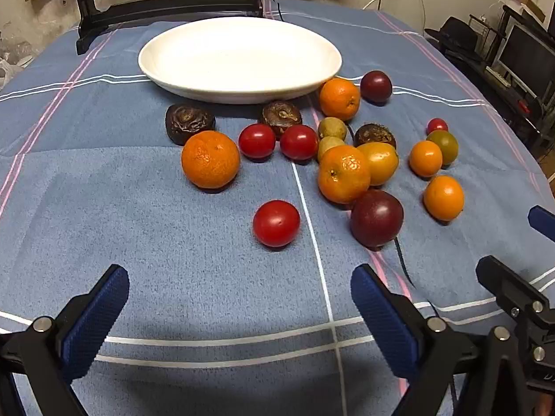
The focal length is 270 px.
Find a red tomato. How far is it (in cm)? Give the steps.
Location: (276, 222)
Edges: (276, 200), (276, 249)
Span in pixels = 249 − 200 = 49 px
True span ≈ 3.1 cm
Depth = focal length × true span / span in pixels = 270 × 3.1 / 49 = 17.1 cm
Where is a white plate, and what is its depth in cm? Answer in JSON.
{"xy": [164, 56], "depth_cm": 32.9}
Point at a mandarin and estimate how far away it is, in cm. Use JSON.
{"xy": [343, 174], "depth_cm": 18.0}
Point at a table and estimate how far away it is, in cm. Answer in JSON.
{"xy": [44, 210], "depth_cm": 18.8}
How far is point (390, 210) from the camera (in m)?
0.158
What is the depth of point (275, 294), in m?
0.156
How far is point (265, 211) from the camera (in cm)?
16.7
